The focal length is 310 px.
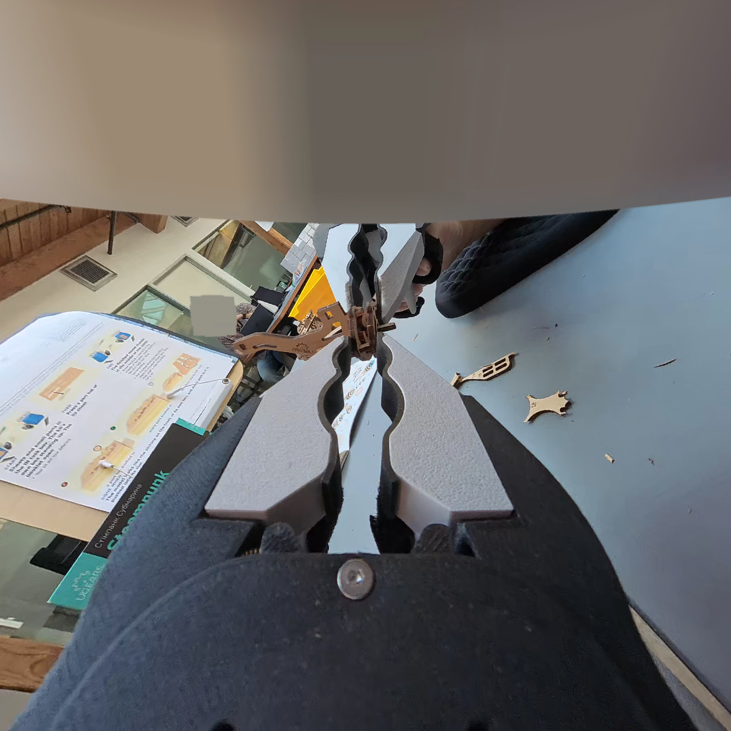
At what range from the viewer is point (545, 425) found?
7.06 inches

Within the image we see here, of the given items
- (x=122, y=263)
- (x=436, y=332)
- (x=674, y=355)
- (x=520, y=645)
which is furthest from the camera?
(x=122, y=263)

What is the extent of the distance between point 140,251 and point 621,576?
6.043m

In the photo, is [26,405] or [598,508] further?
[26,405]

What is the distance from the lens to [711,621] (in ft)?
0.323

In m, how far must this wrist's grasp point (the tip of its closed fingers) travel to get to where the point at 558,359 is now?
0.132

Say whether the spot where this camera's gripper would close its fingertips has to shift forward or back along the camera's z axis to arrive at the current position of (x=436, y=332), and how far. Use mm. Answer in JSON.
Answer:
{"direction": "forward", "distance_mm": 184}

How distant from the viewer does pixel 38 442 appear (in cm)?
42.1

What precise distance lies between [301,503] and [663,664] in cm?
13.5

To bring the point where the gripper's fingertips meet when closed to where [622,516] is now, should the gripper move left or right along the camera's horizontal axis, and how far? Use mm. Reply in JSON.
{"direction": "right", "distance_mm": 109}

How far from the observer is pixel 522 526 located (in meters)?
0.061

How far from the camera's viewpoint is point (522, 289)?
0.261 meters

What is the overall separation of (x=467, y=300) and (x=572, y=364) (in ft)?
0.431

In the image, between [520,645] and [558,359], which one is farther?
[558,359]

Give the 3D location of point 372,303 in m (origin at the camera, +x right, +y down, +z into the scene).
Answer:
(0.003, -0.031, 0.153)

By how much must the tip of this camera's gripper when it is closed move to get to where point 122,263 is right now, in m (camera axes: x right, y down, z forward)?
(-3.501, -1.450, 4.257)

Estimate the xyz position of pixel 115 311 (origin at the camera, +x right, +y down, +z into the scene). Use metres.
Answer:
(-3.352, -0.728, 4.113)

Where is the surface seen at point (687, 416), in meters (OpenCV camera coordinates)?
(0.137, 0.022, 0.131)

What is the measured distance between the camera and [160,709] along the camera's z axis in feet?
0.126

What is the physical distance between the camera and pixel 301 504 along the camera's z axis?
68 millimetres

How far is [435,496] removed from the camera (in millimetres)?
67

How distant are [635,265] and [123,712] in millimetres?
270

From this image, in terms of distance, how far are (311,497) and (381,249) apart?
153mm

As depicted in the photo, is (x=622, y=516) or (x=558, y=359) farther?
(x=558, y=359)

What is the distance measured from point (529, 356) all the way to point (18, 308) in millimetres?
5146

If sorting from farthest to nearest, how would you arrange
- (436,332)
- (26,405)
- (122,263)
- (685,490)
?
(122,263), (26,405), (436,332), (685,490)

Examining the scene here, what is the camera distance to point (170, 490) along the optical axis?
6.8 centimetres
